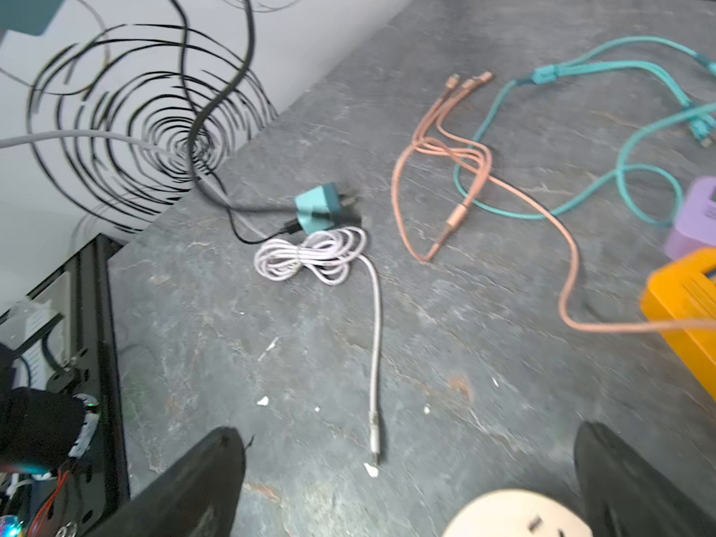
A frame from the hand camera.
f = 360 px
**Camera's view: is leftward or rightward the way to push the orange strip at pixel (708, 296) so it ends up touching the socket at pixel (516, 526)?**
Leftward.

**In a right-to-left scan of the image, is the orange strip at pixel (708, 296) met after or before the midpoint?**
Before.

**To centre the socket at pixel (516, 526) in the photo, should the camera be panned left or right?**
Right.

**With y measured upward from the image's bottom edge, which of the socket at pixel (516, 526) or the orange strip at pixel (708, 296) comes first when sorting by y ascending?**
The socket.

